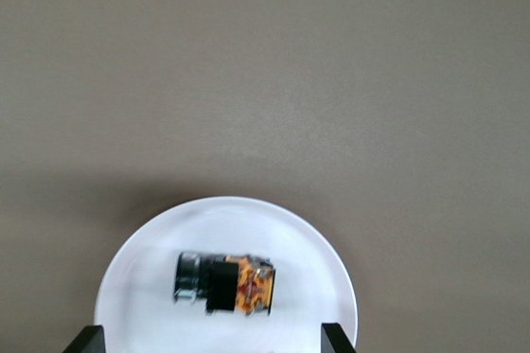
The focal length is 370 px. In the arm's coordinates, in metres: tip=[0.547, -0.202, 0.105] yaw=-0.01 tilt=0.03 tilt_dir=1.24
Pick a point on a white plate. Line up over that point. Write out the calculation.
White plate: pixel (170, 351)
Where the gripper would land: (218, 277)
Offset right in the picture ~ -0.037 m
Offset up in the picture ~ -0.063 m
Picture right, in the arm's axes = (cos(yaw), sin(yaw)) = (cos(-0.01), sin(-0.01)) = (1.000, -0.010)
Picture up, in the arm's axes = (-sin(yaw), cos(yaw)) = (0.010, 1.000)
Move = offset right * picture right + offset up * picture up = -0.037 * (1.000, -0.010) + (-0.063) * (0.010, 1.000) = (-0.038, -0.063) m
Goal = tip + move = (0.547, -0.202) + (-0.038, -0.063) = (0.509, -0.265) m
Distance to move = sqrt((-0.038)**2 + (-0.063)**2) = 0.074 m
Lined up before moving (within 0.02 m)? 0.074 >= 0.02, so no
